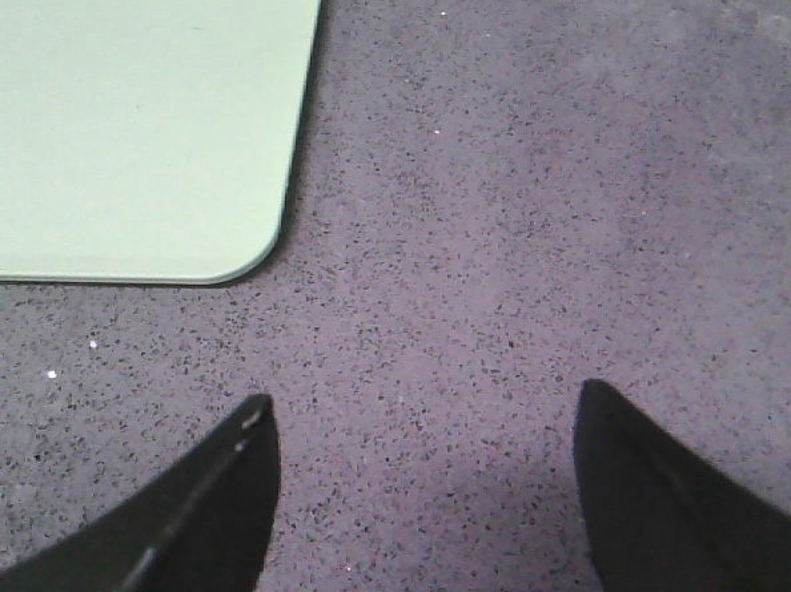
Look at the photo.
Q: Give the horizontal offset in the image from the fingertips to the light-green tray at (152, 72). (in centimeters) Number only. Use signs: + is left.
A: 18
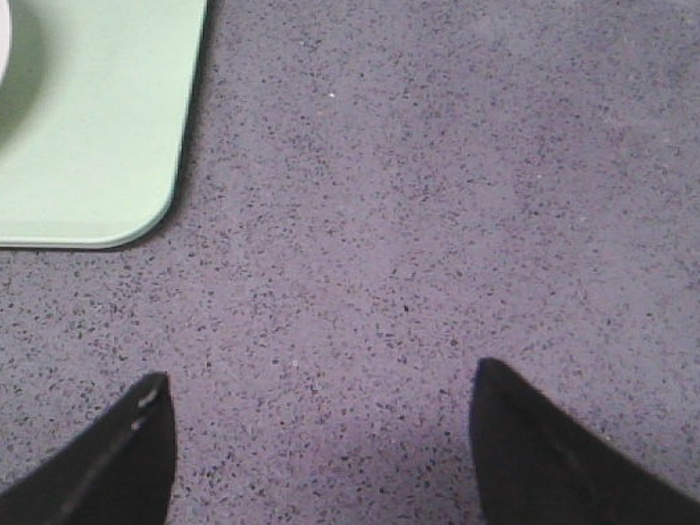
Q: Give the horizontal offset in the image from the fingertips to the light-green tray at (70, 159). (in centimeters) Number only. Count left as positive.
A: 14
